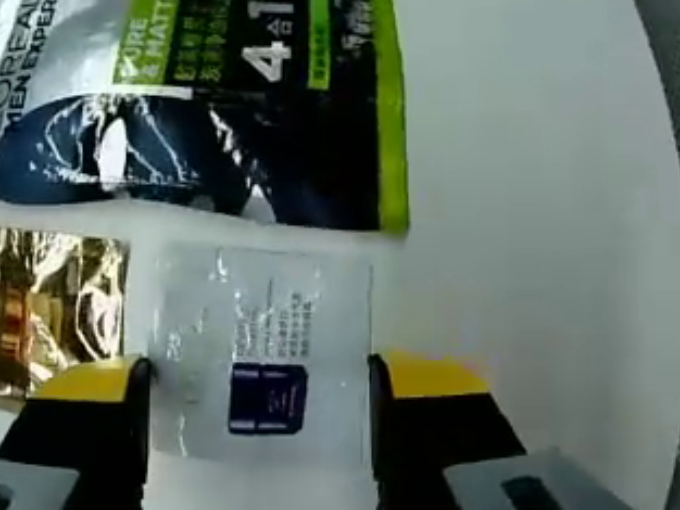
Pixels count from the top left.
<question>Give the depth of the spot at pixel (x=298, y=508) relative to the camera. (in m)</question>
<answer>0.128 meters.</answer>
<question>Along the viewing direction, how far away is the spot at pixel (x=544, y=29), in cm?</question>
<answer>15.9 centimeters.</answer>
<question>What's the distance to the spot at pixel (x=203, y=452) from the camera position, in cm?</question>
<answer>12.6 centimeters.</answer>
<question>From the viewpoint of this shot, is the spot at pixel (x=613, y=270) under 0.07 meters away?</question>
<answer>No.</answer>
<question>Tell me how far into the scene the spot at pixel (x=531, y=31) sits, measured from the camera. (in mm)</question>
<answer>158 millimeters.</answer>
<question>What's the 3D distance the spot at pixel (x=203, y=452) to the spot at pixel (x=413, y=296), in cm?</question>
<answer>7.9 centimeters.</answer>
